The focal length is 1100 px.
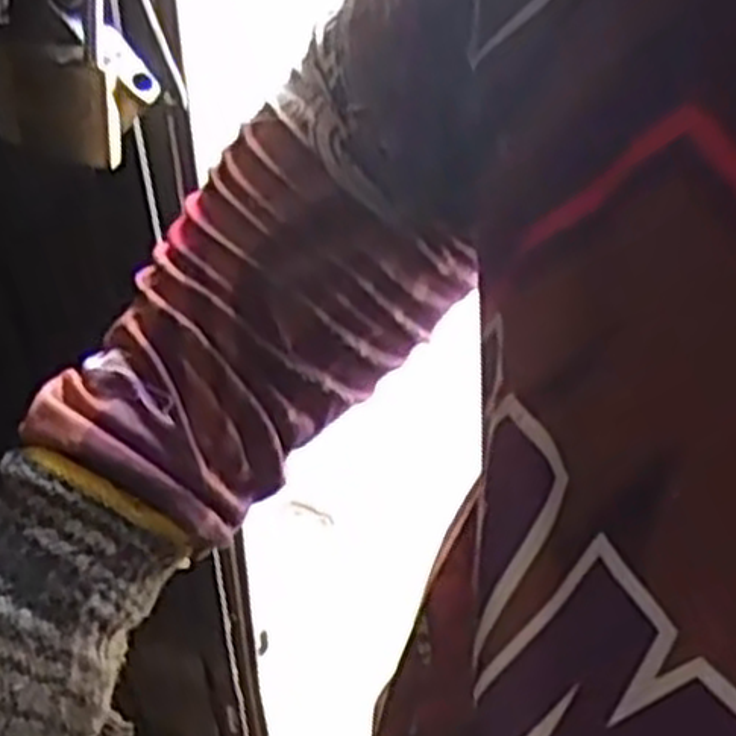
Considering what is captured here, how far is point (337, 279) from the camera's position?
1.245 feet

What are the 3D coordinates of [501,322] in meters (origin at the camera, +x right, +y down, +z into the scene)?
(0.032, -0.010, 0.274)

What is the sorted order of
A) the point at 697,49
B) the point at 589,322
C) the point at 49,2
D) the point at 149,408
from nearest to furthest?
1. the point at 697,49
2. the point at 589,322
3. the point at 149,408
4. the point at 49,2

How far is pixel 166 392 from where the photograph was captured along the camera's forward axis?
1.174ft

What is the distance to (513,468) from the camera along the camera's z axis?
0.856ft

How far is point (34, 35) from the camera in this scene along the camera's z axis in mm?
431

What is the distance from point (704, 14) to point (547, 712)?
153mm

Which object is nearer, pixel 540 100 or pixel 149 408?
pixel 540 100

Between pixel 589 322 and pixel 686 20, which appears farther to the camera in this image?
pixel 589 322

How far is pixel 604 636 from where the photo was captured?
246 mm

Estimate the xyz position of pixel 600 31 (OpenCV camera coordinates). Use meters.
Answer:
(0.045, -0.066, 0.236)

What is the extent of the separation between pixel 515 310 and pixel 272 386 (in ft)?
0.43

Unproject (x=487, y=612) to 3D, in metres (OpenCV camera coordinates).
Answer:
(0.030, 0.061, 0.271)

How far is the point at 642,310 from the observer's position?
0.746 ft

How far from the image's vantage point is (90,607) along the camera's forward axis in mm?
331

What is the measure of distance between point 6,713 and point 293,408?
14.2cm

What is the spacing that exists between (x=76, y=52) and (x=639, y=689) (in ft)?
1.06

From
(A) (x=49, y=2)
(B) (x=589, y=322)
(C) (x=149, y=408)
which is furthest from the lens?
(A) (x=49, y=2)

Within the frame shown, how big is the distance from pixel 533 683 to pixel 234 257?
17.8cm

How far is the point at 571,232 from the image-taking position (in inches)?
9.55

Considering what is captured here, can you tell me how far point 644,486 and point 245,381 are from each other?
0.562 feet

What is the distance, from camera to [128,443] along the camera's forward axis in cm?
34.4
